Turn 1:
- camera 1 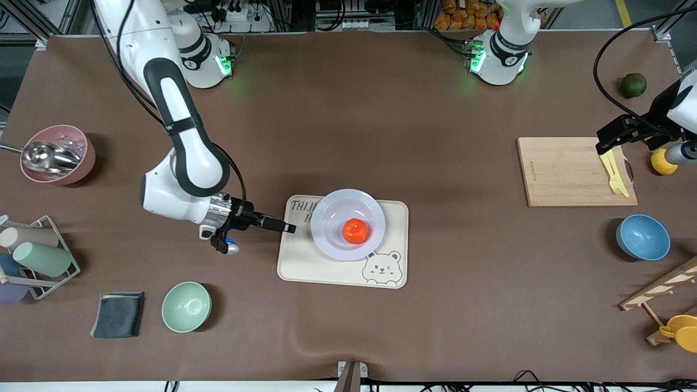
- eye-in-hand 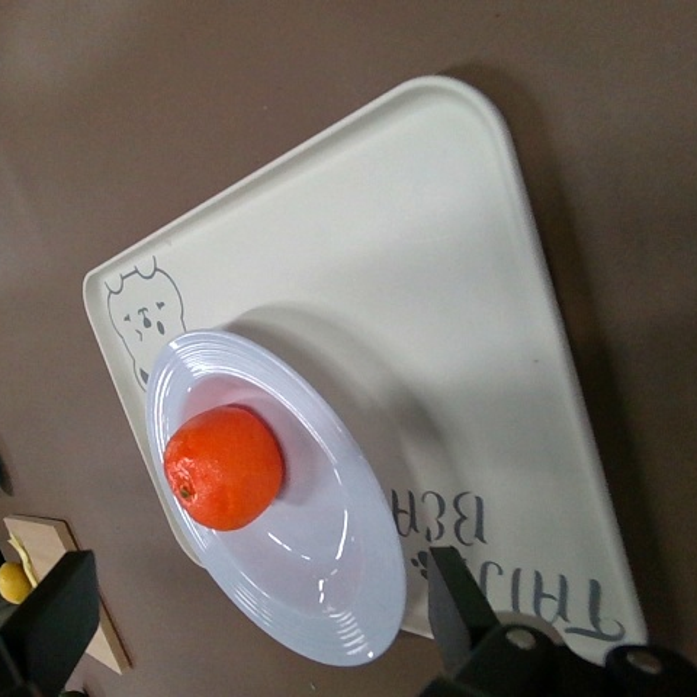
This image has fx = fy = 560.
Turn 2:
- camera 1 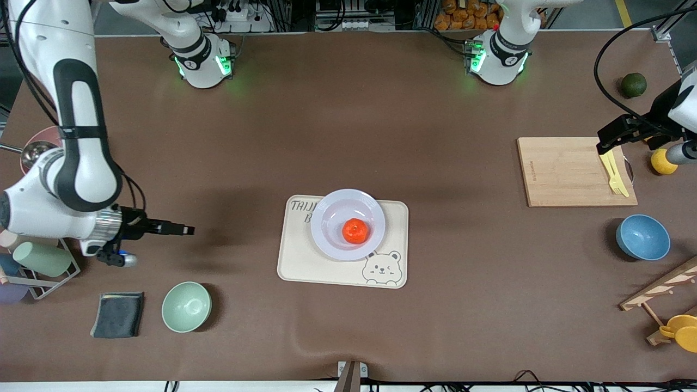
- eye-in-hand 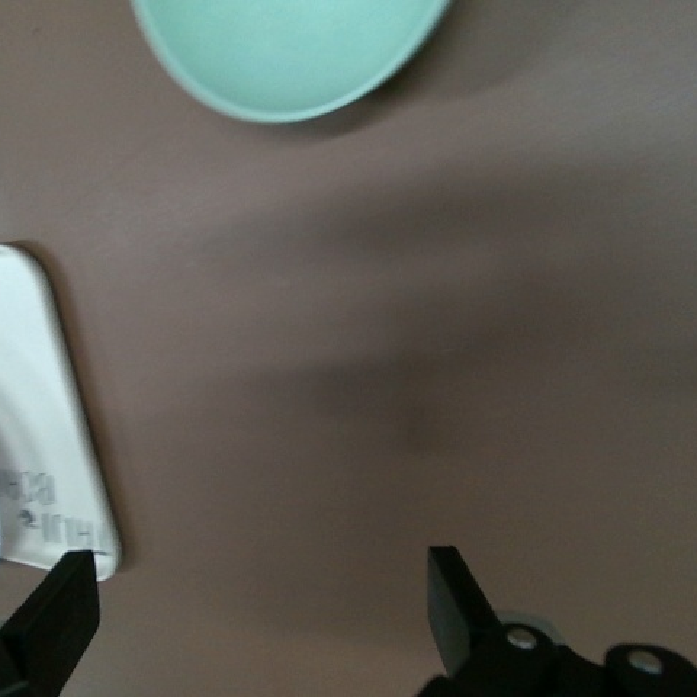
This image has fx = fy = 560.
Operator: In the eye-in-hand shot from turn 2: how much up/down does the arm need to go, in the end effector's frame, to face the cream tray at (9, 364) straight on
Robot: up 0.019 metres
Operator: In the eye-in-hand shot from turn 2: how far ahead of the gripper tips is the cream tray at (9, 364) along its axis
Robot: 0.263 metres
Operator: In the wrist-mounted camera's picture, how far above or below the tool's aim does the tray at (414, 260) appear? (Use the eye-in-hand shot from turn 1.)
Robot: up 0.089 metres
